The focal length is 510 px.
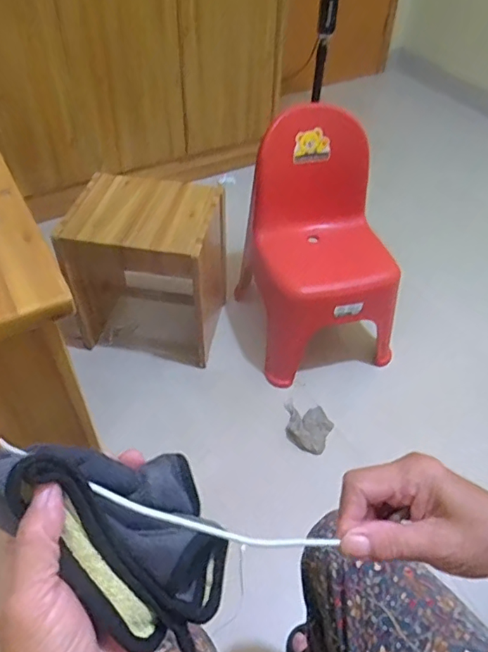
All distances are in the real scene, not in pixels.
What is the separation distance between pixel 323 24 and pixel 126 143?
0.842 metres

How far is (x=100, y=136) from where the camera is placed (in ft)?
5.762

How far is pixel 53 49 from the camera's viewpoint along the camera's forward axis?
1519 millimetres

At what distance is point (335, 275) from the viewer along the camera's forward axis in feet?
4.680

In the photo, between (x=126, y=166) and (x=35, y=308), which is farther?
(x=126, y=166)

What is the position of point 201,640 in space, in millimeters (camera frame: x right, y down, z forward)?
(-45, 335, 547)

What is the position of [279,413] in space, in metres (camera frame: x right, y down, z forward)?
(0.091, 0.224, 1.307)

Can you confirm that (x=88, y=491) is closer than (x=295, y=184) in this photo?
Yes

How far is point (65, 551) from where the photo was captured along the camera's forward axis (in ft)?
0.865

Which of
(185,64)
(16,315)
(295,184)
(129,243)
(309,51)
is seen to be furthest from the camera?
(309,51)

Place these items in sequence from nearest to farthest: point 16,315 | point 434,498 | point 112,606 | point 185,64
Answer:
point 112,606 → point 434,498 → point 16,315 → point 185,64

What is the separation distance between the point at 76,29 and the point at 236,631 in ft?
5.353

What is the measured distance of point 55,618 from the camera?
0.246 meters

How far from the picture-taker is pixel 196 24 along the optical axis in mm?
1629

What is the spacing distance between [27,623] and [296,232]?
49.65 inches

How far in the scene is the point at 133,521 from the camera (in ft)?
0.904

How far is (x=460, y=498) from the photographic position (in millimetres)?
312

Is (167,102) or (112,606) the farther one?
(167,102)

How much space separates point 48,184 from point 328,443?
3.987ft

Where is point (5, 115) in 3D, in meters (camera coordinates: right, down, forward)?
(-0.722, -0.635, 1.548)

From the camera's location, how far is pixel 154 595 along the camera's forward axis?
10.62 inches

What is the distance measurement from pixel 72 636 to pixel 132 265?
100.7 centimetres

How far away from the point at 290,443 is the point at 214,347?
335mm
